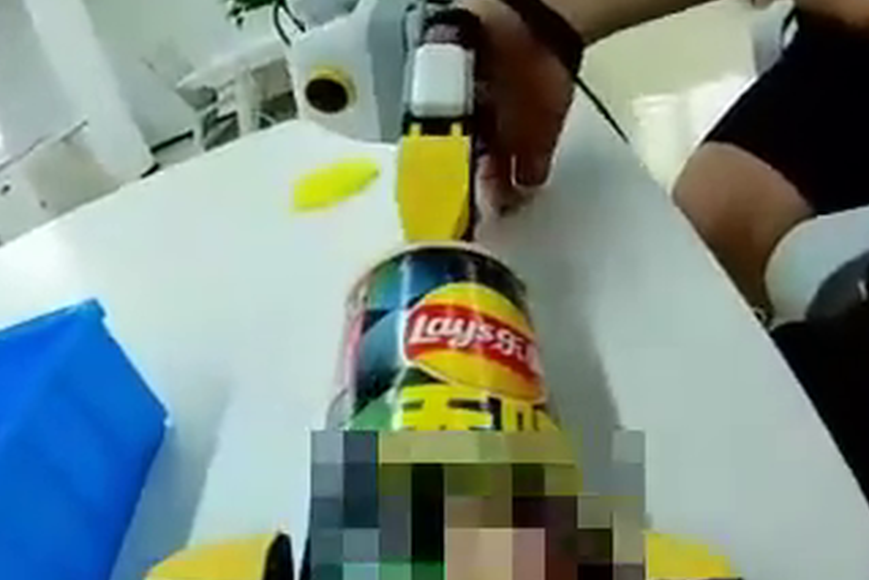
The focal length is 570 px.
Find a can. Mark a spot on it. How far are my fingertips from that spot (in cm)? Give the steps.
Where the fingertips would meet: pixel (432, 480), depth ~ 12.4 cm
Can: pixel (439, 358), depth ~ 13.3 cm
Ahead = object depth - fingertip depth = 13.3 - 12.4 = 0.9 cm
Right of the fingertips ~ 0.2 cm
Down from the fingertips ~ -2.8 cm
Distance = sqrt(ahead**2 + right**2 + down**2) = sqrt(0.9**2 + 0.2**2 + (-2.8)**2) = 2.9 cm
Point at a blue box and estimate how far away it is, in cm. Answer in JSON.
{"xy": [23, 543], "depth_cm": 13.7}
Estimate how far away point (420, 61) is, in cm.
21.5
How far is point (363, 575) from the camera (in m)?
0.086
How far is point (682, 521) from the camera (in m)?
0.145
